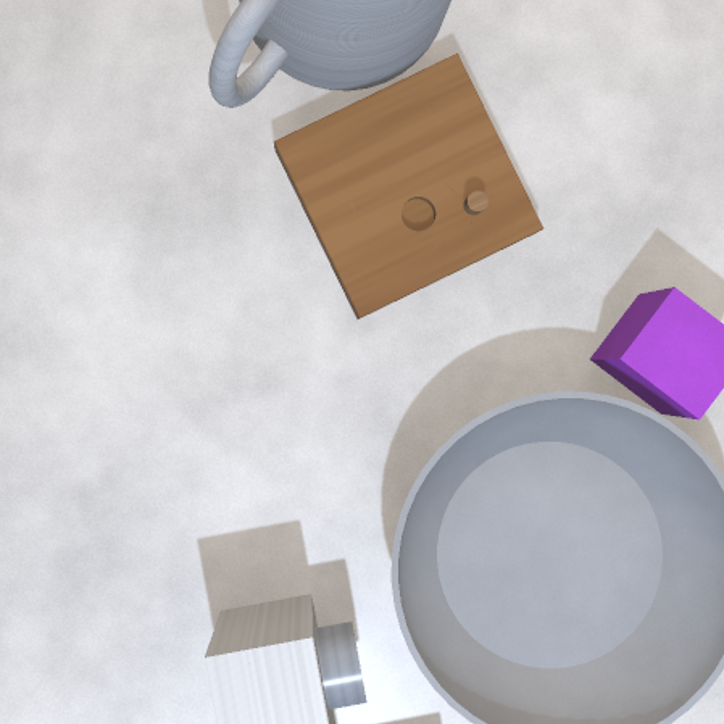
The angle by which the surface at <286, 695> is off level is 0°.
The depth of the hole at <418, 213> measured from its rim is 6 mm.
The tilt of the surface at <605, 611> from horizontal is 0°.
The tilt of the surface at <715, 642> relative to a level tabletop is 70°.
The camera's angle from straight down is 4°.
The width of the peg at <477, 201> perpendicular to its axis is 8 mm.
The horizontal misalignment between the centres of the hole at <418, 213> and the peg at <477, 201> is 23 mm.
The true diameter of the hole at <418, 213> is 14 mm.
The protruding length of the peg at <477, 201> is 9 mm.
